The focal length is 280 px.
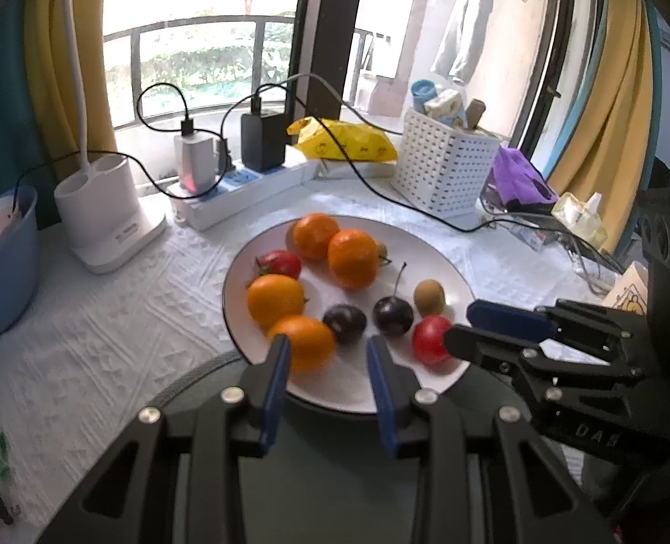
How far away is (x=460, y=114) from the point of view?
0.261 m

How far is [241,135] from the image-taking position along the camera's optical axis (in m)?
0.281

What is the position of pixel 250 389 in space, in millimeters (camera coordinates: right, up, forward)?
(-27, -38, 81)

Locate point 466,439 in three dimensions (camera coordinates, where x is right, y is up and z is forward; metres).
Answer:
(0.038, -0.048, 0.064)

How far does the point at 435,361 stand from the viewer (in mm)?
156

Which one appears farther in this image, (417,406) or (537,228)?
(537,228)

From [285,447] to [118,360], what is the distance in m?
0.126

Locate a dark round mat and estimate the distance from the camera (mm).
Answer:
(329, 482), 119 mm

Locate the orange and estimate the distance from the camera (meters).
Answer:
(303, 342), 0.139 meters

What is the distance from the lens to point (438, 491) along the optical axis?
0.044 meters

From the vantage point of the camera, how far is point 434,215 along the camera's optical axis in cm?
32.3

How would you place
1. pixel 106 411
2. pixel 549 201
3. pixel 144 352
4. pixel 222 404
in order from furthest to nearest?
pixel 549 201 > pixel 144 352 > pixel 106 411 > pixel 222 404

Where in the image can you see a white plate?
(413, 261)

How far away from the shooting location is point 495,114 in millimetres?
1120

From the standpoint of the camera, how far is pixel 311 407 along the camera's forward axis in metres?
0.123

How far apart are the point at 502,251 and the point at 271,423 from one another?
32.6cm

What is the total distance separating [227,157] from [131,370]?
0.727ft

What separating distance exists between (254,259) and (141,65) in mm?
1773

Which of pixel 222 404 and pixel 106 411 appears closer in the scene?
pixel 222 404

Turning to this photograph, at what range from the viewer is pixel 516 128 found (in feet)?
2.485
